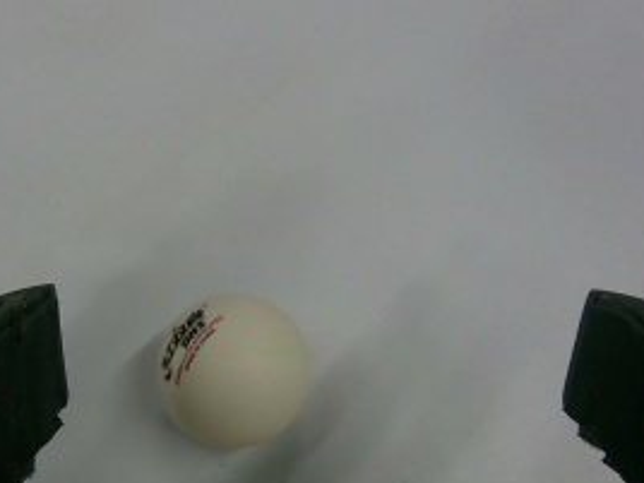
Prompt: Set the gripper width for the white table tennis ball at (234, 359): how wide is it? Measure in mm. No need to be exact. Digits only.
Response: 36

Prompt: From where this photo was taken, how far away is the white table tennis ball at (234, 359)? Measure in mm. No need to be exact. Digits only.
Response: 121

